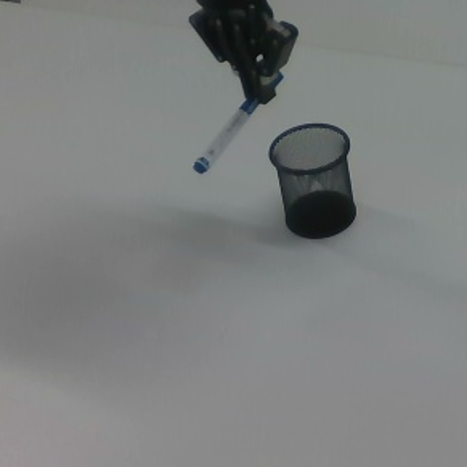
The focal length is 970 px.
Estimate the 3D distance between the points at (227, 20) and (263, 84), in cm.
7.9
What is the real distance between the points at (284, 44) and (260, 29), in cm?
2.8
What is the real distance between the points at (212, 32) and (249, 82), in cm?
6.5
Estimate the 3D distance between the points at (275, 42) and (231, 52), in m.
0.070
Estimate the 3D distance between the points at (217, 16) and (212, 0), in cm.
4.5
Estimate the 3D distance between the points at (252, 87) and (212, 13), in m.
0.095
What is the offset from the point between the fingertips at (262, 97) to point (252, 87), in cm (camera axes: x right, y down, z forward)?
-1.0, -1.0, -0.3
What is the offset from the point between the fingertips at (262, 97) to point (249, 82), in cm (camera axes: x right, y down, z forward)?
-1.3, -1.5, -0.8
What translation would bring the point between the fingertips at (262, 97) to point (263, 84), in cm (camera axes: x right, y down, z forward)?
0.3, -1.3, -2.7
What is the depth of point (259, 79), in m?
1.005
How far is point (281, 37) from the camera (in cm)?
94.2
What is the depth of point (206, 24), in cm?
100.9
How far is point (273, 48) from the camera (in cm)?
95.5
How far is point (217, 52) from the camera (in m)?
1.020
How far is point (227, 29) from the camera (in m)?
0.983
